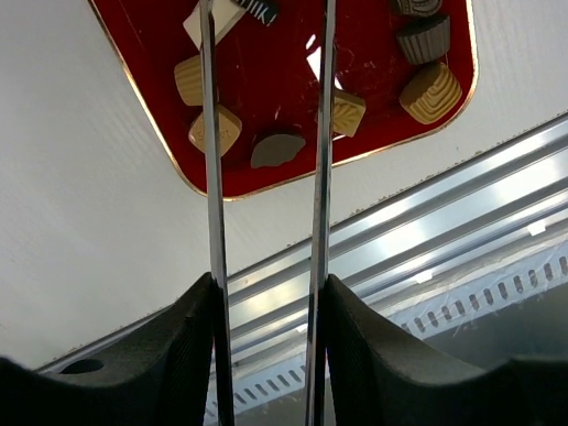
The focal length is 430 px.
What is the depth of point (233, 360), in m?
0.35
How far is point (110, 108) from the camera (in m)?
0.24
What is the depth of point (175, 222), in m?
0.28
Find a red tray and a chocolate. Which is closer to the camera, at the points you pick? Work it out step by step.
Red tray: pixel (269, 87), depth ≈ 23.6 cm
Chocolate: pixel (425, 39), depth ≈ 20.9 cm
Compare the depths: 20.9 < 23.6
Answer: chocolate
